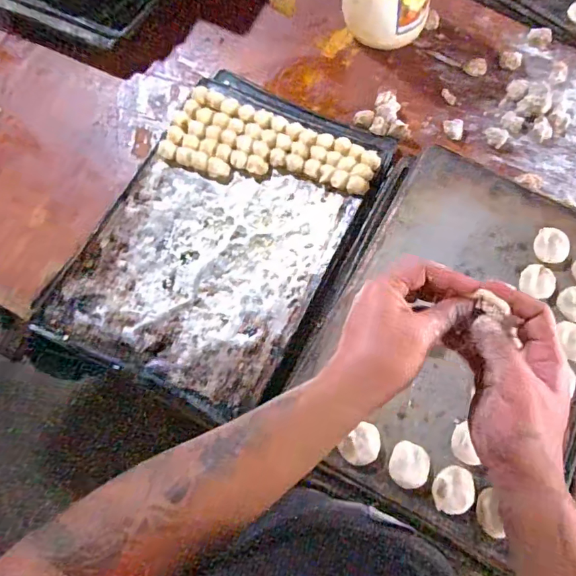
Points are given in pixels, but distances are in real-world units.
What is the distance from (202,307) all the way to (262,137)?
27.0 centimetres

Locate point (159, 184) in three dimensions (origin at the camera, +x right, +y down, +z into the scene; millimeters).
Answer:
(-188, -164, 714)

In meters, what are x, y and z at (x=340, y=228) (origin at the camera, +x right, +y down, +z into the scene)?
(0.080, -0.091, 0.645)

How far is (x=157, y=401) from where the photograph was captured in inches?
24.27

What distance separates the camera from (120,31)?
0.77 meters

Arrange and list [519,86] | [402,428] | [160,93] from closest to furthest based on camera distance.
1. [402,428]
2. [519,86]
3. [160,93]

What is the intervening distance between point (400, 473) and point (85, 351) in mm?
427

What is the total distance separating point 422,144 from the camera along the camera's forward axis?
654mm

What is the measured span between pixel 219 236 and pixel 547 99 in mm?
548

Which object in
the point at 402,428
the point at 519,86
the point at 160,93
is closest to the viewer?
the point at 402,428

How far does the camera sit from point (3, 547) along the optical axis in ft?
1.71

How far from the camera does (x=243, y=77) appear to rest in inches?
29.62

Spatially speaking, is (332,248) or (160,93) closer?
(332,248)

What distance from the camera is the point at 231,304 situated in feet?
2.17

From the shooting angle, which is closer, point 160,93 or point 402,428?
point 402,428

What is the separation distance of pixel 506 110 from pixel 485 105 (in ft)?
0.12

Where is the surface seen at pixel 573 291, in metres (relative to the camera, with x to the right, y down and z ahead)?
(0.375, 0.004, 0.527)

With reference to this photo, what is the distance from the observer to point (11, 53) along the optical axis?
818 millimetres

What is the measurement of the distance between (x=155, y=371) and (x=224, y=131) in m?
0.36

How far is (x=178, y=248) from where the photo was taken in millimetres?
692

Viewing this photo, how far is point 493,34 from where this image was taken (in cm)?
69.5

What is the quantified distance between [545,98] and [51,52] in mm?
819
